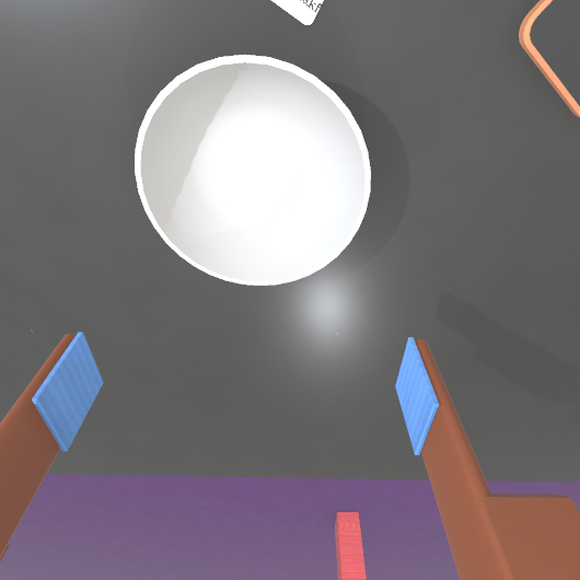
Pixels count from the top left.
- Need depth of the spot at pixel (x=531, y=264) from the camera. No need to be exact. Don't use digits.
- two hundred sixty millimetres
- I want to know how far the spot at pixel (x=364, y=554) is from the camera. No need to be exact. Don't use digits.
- two thousand two hundred thirty-eight millimetres
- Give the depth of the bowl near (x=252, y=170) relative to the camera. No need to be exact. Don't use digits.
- two hundred twenty-one millimetres
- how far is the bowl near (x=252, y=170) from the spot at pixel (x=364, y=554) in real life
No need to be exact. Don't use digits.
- two thousand six hundred sixty millimetres
